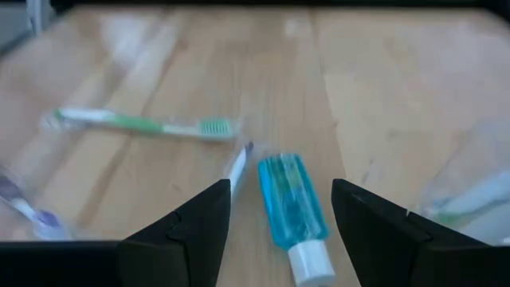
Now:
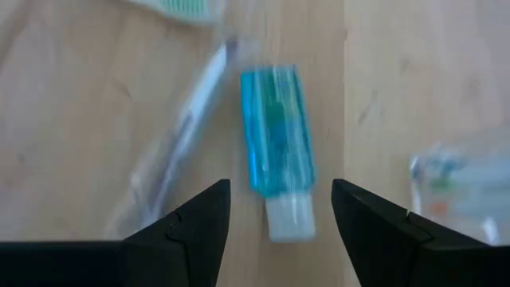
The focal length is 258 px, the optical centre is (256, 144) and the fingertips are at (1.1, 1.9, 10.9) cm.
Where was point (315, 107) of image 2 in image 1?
[321, 184]
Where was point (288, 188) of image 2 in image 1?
[304, 238]
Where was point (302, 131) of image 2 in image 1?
[308, 193]
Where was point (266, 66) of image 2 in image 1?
[275, 154]
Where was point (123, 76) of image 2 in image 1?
[177, 179]
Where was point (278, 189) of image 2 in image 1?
[295, 240]
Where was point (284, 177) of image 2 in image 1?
[298, 230]
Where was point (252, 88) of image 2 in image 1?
[267, 170]
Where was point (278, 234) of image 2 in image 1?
[301, 279]
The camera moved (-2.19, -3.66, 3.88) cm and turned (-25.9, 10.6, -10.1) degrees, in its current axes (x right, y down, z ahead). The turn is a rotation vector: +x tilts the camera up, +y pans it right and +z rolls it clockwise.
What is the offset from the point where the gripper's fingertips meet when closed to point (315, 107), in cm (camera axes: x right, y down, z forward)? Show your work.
In image 1: (321, 184)
Lens distortion: small
Corrected for the turn = (321, 184) rotated by (25.9, -10.6, 10.1) degrees = (275, 72)
Shift in x = 275 - 315 = -40 px
Pixels from centre = 275 - 256 = 19 px
Depth = (focal length * move right - pixels from centre * move ahead) / shift = (258 * (-2.19) - 19 * 3.88) / (-40) = (-565.02 - 73.72) / (-40) = -638.74 / (-40) = 16.0 cm
Right of the camera = (x - centre x) * depth / focal length = (315 - 256) * 16.0 / 258 = 3.7 cm
Down from the camera = (y - centre y) * depth / focal length = (107 - 144) * 16.0 / 258 = -2.3 cm
Offset = (right, down, depth) - fingertips = (3.7, -2.3, 16.0) - (1.1, 1.9, 10.9) = (2.6, -4.2, 5.1) cm
Between the fingers? no
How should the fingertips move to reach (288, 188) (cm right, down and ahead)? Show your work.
In image 1: (304, 238)
Lens distortion: small
Corrected for the turn = (304, 238) rotated by (25.9, -10.6, 10.1) degrees = (248, 120)
Shift in y = 120 - 188 = -68 px
Pixels from centre = 120 - 144 = -24 px
Depth = (focal length * move down - pixels from centre * move ahead) / shift = (258 * (-3.66) - (-24) * 3.88) / (-68) = (-944.28 - (-93.12)) / (-68) = -851.16 / (-68) = 12.5 cm
Right of the camera = (x - centre x) * depth / focal length = (288 - 256) * 12.5 / 258 = 1.6 cm
Down from the camera = (y - centre y) * depth / focal length = (188 - 144) * 12.5 / 258 = 2.1 cm
Offset = (right, down, depth) - fingertips = (1.6, 2.1, 12.5) - (1.1, 1.9, 10.9) = (0.5, 0.2, 1.6) cm
Between the fingers? maybe
